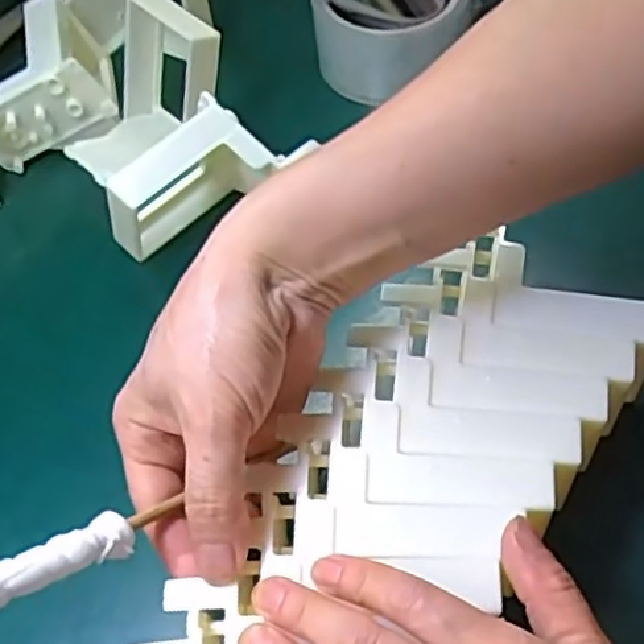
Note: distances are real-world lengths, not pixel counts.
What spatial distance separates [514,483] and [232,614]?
114mm

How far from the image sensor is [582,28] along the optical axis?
10.76 inches

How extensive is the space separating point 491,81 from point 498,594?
0.175 meters

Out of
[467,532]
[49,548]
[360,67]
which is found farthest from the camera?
[360,67]

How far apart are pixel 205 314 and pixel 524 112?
4.96 inches

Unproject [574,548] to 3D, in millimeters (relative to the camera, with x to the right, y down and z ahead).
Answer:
(110, 99, 352)

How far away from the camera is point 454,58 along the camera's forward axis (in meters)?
0.295

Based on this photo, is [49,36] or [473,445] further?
[49,36]

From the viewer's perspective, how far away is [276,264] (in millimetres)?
302

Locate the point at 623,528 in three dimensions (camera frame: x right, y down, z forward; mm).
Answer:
(133, 91, 356)

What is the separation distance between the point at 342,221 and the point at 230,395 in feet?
0.239

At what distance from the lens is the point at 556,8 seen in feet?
0.904

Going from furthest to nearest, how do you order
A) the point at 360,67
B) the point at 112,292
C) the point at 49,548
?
the point at 360,67 → the point at 112,292 → the point at 49,548

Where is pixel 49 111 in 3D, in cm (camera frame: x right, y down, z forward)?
(-15.2, -11.6, 50.2)

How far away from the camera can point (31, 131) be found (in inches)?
20.03

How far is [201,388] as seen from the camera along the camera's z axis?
28.7 centimetres

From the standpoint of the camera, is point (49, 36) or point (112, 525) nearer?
point (112, 525)

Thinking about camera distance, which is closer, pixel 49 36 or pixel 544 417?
pixel 544 417

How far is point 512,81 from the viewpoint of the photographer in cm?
28.1

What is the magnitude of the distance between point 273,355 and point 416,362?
74 millimetres

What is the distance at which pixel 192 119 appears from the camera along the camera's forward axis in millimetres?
442

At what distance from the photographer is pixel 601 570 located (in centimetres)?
34.4

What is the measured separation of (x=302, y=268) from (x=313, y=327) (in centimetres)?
2.3
